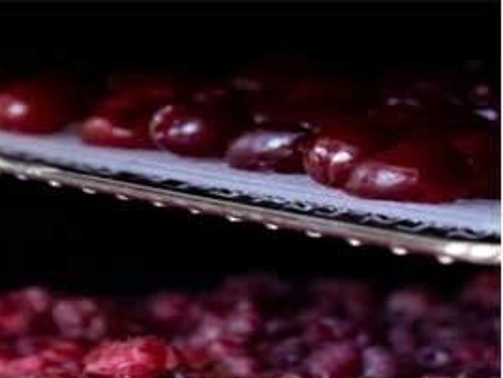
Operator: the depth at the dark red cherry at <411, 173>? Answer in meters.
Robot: Looks like 0.724 meters.
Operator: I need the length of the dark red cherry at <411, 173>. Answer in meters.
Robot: close to 0.024 meters
